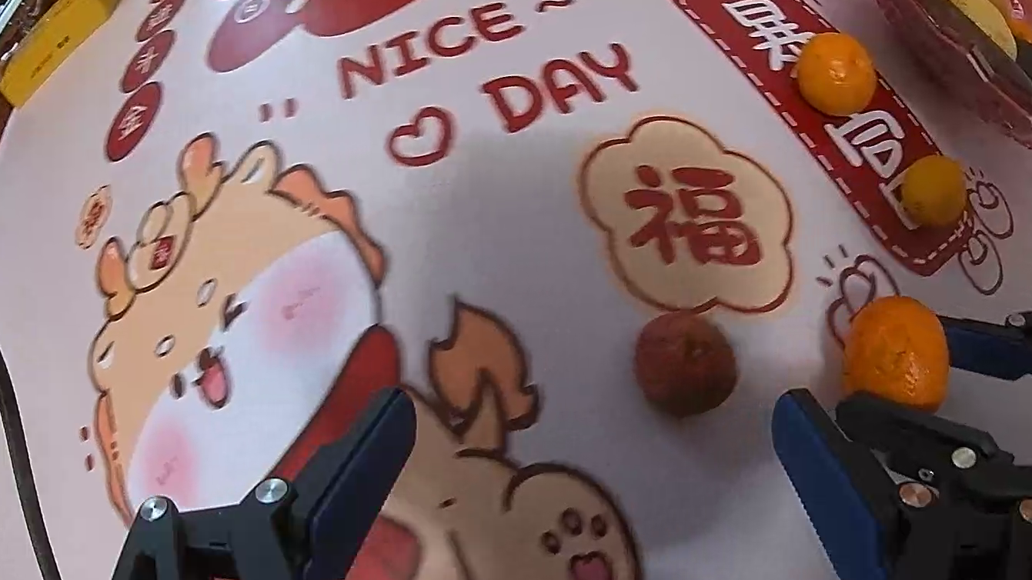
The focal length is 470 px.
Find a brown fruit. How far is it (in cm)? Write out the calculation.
Location: (686, 365)
Edges: (667, 313), (701, 414)
Size in pixels = sqrt((701 - 667)**2 + (414 - 313)**2) = 107 px
True size ~ 3.2 cm
Distance from the camera = focal length * true size / size in pixels = 470 * 3.2 / 107 = 14.1 cm
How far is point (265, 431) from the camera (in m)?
0.130
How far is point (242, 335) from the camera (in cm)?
14.2
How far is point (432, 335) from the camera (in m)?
0.150
